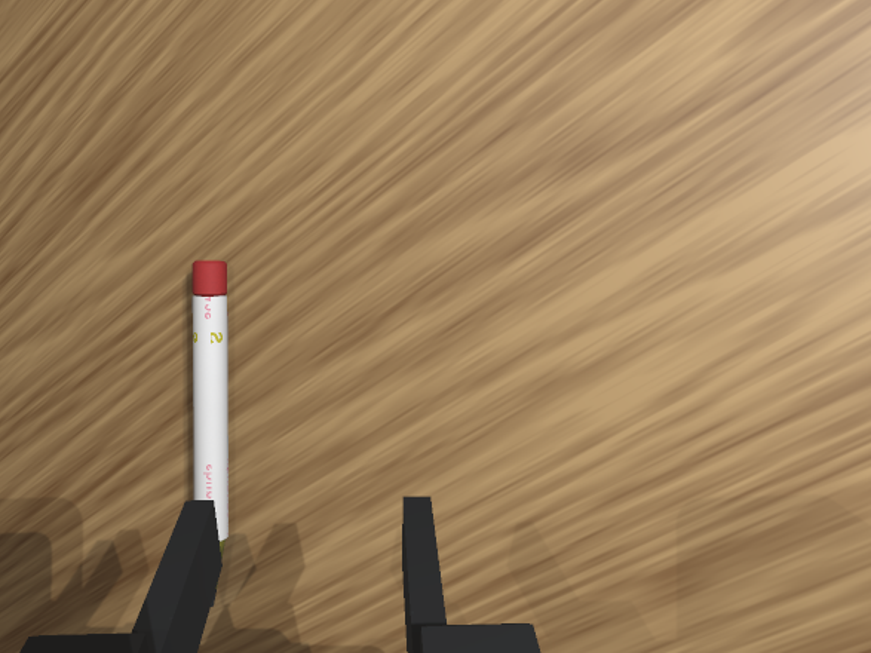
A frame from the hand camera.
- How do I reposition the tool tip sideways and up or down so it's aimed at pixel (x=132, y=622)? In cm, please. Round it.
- 8cm left, 13cm down
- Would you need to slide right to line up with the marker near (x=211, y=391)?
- No
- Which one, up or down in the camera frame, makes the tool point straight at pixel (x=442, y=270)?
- Up
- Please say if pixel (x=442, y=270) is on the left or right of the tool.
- Right
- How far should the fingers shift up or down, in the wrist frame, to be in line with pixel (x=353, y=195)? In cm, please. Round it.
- 4cm up
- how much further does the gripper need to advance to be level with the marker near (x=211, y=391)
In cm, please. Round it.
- 9cm
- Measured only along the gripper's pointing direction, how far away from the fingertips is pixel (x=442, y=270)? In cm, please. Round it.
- 9cm
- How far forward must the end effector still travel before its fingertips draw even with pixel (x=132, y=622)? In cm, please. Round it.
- 9cm
